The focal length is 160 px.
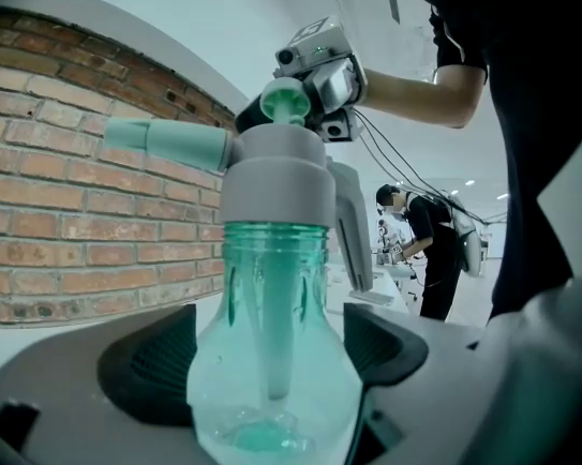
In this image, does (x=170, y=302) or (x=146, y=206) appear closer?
(x=146, y=206)

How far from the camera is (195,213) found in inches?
17.40

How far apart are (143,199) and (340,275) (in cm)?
91.3

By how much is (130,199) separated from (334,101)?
0.44 metres

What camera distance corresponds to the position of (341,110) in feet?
0.54

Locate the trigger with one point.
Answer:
(352,221)

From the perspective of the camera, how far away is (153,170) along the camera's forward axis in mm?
315

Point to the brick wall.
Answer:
(49, 200)

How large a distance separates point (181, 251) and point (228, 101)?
520mm

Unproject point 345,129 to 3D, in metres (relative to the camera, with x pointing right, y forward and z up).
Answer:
(0.069, 0.175, 0.126)

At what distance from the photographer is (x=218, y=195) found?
20.40 inches

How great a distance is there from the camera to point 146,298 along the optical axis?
0.30 m

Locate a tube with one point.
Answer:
(277, 317)

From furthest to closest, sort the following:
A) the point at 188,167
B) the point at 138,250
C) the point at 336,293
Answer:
the point at 336,293 → the point at 188,167 → the point at 138,250

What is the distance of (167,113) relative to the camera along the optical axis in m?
0.32

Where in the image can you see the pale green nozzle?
(164,141)

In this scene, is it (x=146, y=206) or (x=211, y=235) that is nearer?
(x=146, y=206)

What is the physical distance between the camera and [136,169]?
0.898 feet

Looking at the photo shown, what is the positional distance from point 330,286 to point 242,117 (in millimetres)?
697

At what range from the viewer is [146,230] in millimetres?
309

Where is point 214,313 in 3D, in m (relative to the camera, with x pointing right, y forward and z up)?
(-0.204, 0.386, -0.224)

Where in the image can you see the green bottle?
(273, 413)
